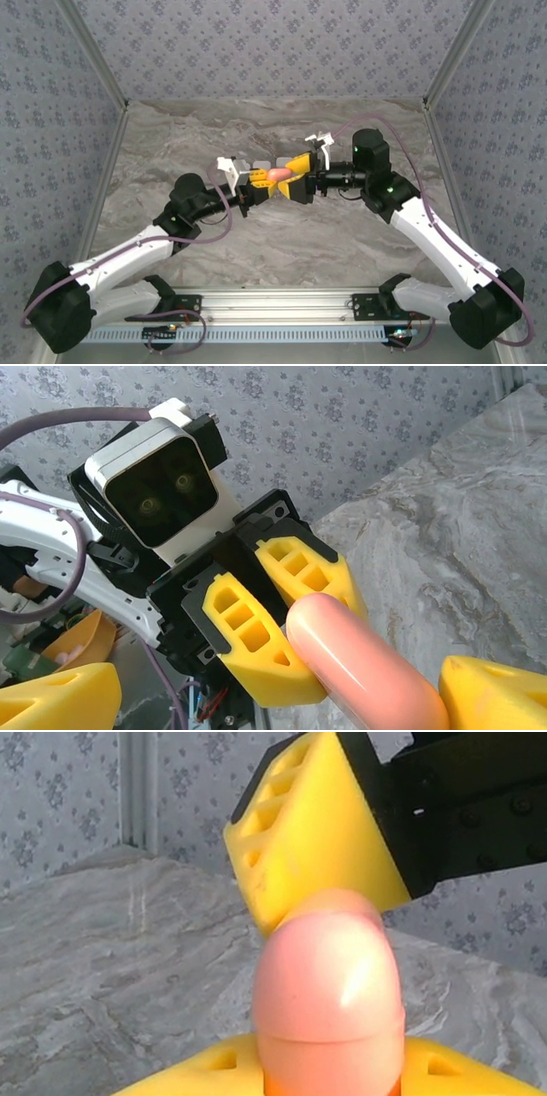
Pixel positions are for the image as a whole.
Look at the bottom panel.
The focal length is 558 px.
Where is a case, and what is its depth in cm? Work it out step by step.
Location: (328, 1049)
Edge pixels: (260, 1057), (405, 1039)
Apparent size = √((405 - 260)² + (1057 - 1039)²) = 146 px
True size ≈ 2.1 cm
Distance from the camera = focal length × true size / apparent size = 558 × 2.1 / 146 = 8.0 cm
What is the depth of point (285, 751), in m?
0.160
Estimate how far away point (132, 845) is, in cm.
90.3
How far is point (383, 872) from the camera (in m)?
0.158
